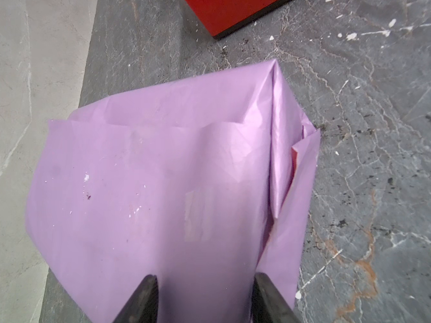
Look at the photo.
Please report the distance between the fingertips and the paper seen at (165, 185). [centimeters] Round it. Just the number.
5
